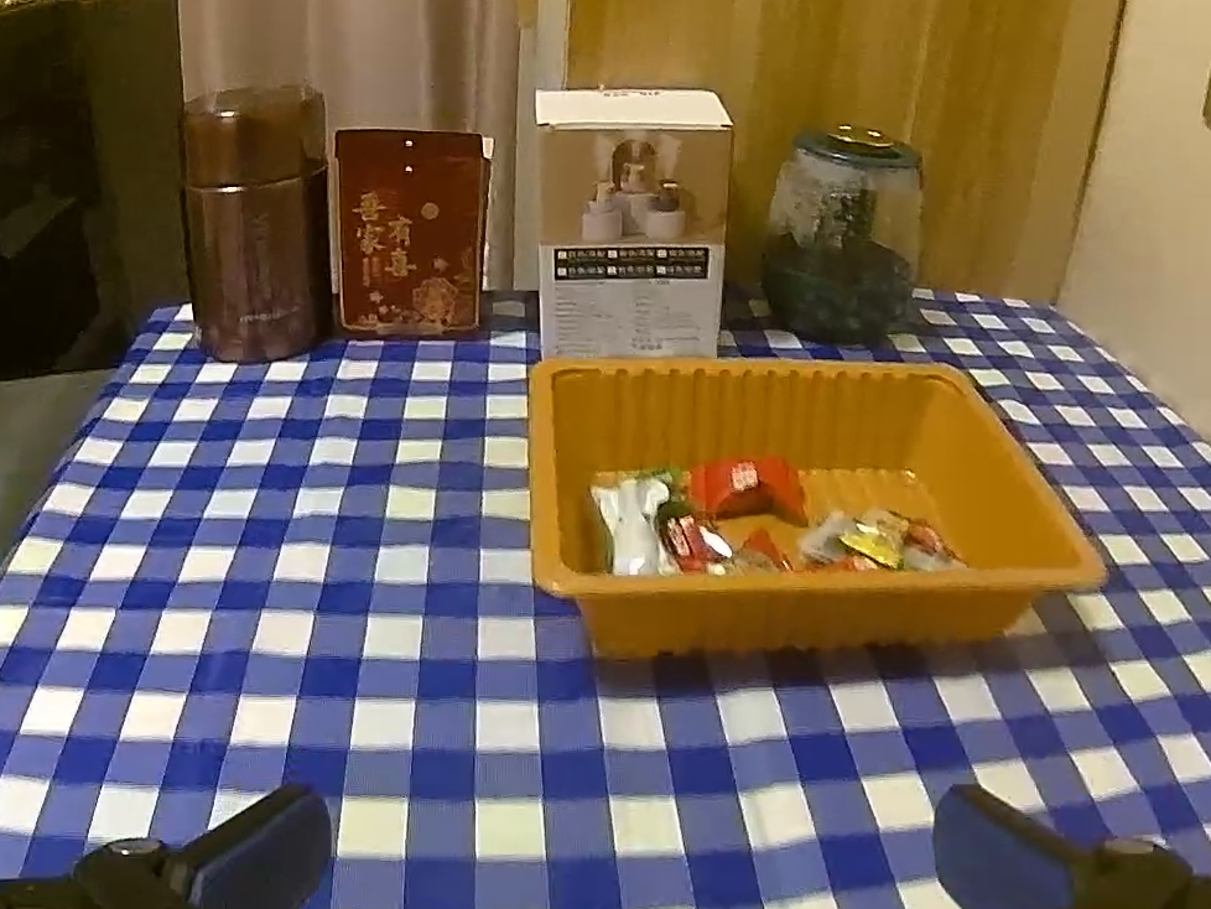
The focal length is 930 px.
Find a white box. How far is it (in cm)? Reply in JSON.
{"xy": [633, 166], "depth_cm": 58.5}
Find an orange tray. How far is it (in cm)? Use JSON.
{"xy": [908, 440], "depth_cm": 57.1}
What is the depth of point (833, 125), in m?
0.65
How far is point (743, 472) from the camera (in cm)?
52.0
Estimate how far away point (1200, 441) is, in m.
0.66
